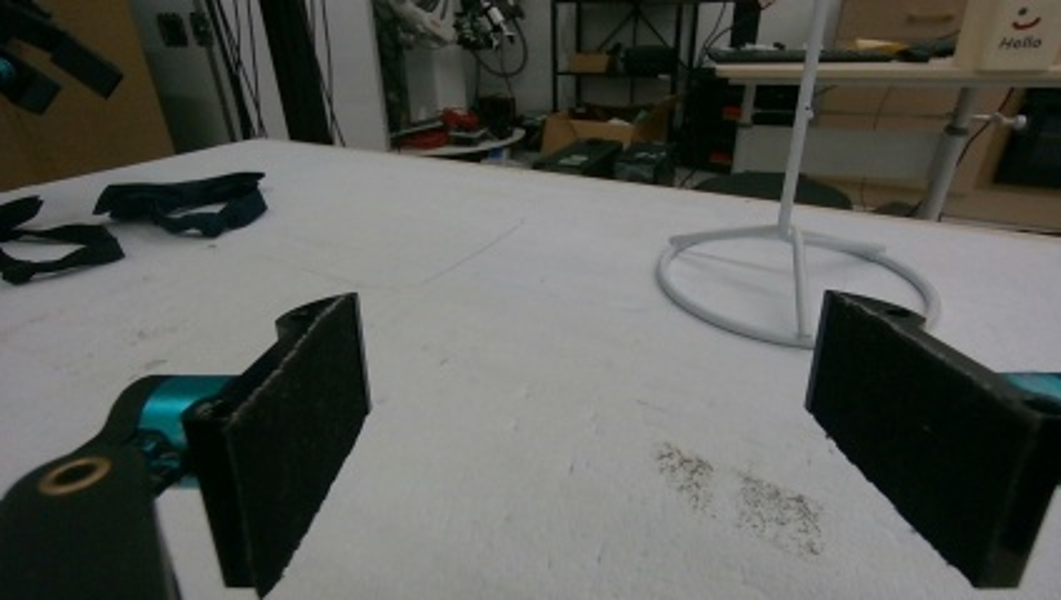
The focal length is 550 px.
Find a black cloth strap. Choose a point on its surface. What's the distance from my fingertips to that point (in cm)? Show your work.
Where the fingertips would meet: at (574, 330), depth ≈ 11.2 cm
Black cloth strap: at (161, 203), depth ≈ 40.0 cm
Forward = object depth − fingertip depth = 40.0 − 11.2 = 28.8 cm
Right of the fingertips ≈ -28.3 cm
Down from the fingertips ≈ -7.7 cm
Total distance = √(forward² + right² + down²) = √(28.8² + (-28.3)² + (-7.7)²) = 41.1 cm
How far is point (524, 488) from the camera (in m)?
0.171
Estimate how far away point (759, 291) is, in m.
0.282
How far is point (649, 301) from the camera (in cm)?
27.7
